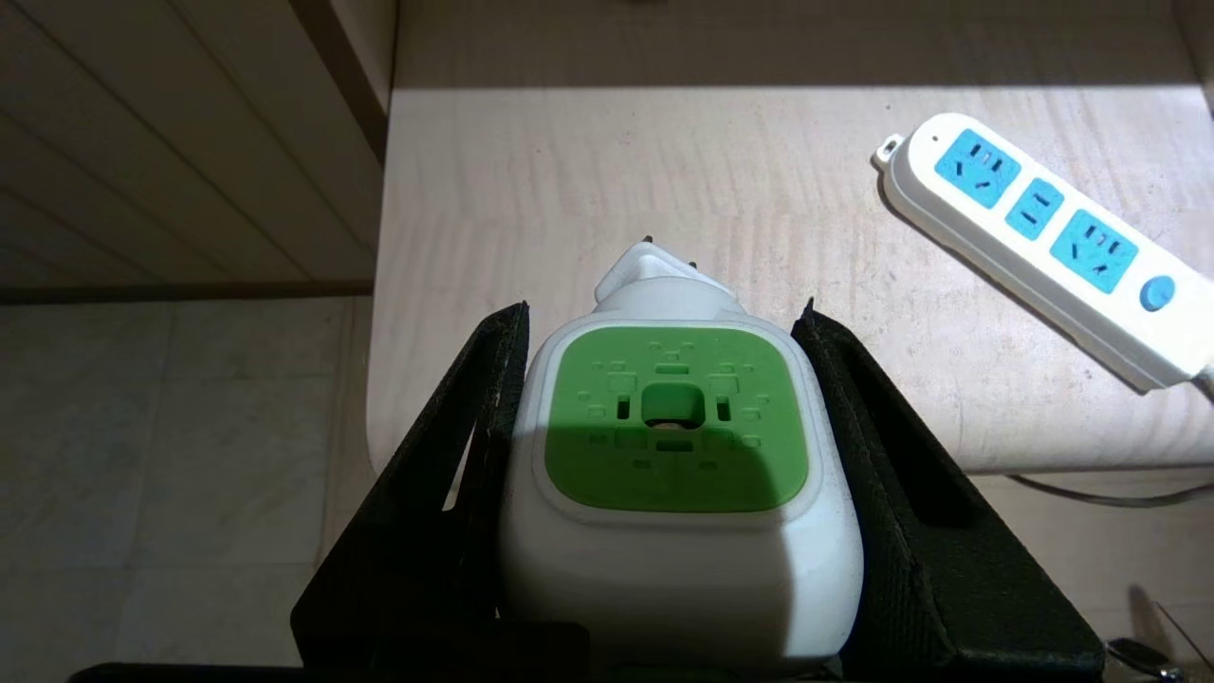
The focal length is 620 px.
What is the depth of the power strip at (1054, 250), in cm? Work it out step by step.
Physical size ≈ 5.8 cm
Edges: (1020, 300), (1089, 199)
Apparent size = √((1089 - 1020)² + (300 - 199)²) = 122 px
Distance = focal length · physical size / apparent size = 620 · 5.8 / 122 = 29.5 cm
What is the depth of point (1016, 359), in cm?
31.5
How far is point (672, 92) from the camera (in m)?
0.364
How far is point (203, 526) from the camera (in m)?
1.078
